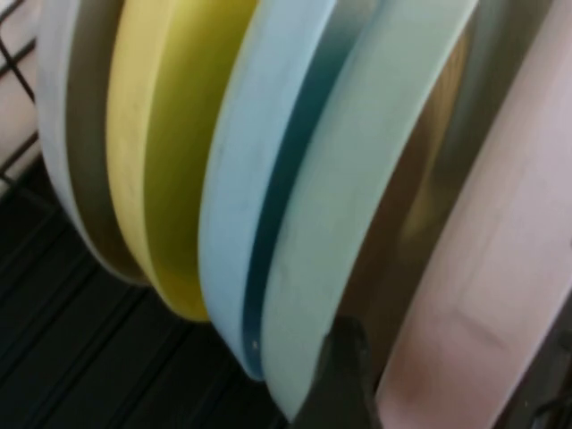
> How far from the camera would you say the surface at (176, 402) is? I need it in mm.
Maybe 268 millimetres.
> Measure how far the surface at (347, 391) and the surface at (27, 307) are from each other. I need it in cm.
Somewhere around 26.1 centimetres.
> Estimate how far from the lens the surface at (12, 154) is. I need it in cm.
Roughly 32.2 centimetres from the viewpoint.
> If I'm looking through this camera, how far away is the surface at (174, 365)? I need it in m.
The surface at (174, 365) sits about 0.277 metres away.
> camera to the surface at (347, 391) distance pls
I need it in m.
Around 0.083 metres.
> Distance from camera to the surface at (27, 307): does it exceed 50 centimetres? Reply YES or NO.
NO.
